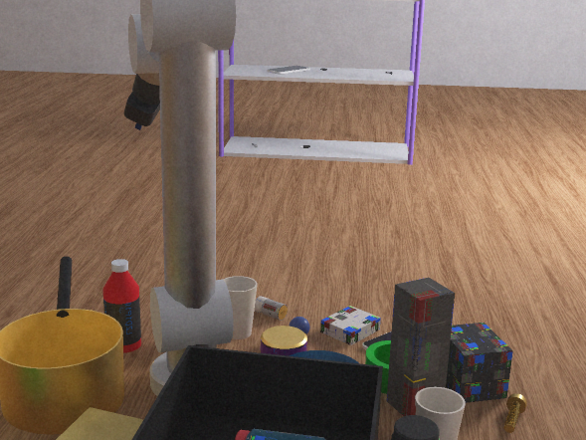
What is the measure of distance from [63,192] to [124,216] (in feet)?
0.956

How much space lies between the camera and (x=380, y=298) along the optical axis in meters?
1.705

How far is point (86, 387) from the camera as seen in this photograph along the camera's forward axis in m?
1.212

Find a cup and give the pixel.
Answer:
(445, 421)

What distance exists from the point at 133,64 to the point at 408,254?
0.823 metres

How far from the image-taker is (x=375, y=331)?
5.114 ft

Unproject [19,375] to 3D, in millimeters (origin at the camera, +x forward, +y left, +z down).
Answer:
(1188, 406, 231)

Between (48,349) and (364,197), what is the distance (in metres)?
1.194

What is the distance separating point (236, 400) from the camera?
1.258 m

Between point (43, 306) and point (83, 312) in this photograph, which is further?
point (43, 306)

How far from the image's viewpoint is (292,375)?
122.6 cm

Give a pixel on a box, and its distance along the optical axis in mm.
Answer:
[350, 325], 1526 mm

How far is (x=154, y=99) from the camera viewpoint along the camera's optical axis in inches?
61.26

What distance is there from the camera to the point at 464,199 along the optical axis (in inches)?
92.54

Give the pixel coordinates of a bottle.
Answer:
[123,304]

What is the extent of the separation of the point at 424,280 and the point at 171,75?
503 mm

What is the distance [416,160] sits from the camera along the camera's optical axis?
2739 millimetres

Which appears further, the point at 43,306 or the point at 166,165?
the point at 43,306

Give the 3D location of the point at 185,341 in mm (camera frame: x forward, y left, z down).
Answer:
(1279, 171, 194)

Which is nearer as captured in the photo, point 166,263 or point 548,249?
point 166,263
